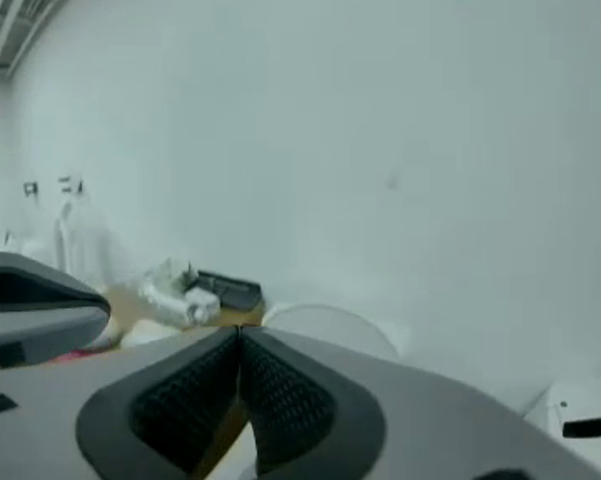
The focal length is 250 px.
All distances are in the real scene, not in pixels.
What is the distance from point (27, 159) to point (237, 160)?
2.62m

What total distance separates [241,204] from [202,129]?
317 millimetres

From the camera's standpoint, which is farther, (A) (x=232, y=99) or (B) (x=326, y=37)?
(A) (x=232, y=99)

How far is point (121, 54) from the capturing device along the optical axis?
2.667ft

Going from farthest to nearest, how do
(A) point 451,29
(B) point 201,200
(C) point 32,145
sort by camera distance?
(C) point 32,145
(B) point 201,200
(A) point 451,29

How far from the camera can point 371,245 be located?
735 mm

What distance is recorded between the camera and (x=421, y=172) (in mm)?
639

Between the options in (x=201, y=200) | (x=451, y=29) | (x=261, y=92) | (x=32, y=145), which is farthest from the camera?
(x=32, y=145)

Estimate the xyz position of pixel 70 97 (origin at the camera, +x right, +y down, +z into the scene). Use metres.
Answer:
(-1.475, -0.904, 1.030)

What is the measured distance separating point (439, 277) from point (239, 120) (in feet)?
2.54

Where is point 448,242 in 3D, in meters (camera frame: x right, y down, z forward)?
(0.401, 0.016, 0.668)

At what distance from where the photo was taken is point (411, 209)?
674 millimetres

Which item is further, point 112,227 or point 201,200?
point 112,227

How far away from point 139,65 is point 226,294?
1.08 m

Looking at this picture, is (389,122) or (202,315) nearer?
(389,122)

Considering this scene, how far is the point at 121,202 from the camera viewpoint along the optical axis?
1066 mm

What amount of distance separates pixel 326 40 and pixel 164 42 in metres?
0.70

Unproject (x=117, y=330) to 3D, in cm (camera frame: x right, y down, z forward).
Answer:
(-55.6, 31.4, 65.5)

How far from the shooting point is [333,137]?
68.0 centimetres

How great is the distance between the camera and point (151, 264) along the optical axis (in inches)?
42.99

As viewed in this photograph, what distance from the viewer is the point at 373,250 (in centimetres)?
73.8

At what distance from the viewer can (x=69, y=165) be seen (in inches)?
47.03

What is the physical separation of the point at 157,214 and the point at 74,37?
1480 millimetres
